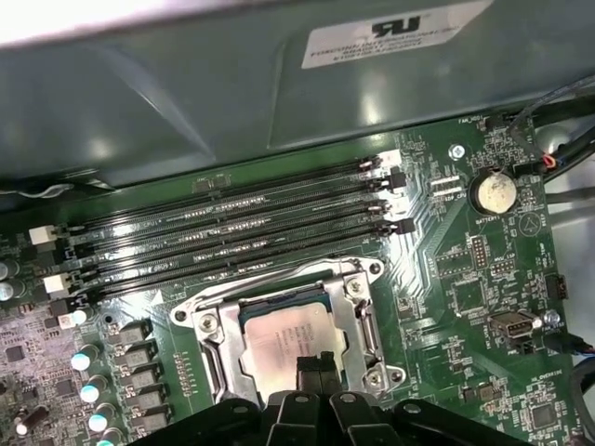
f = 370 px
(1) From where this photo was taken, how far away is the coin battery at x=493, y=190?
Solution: approx. 17.7cm
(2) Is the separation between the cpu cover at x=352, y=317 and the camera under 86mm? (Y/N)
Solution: N
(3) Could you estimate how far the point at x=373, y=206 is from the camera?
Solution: approx. 17.3cm
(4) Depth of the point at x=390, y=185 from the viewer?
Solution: approx. 16.1cm
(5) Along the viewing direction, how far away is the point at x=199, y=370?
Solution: approx. 17.3cm
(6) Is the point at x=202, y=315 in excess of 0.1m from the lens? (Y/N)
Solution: Y
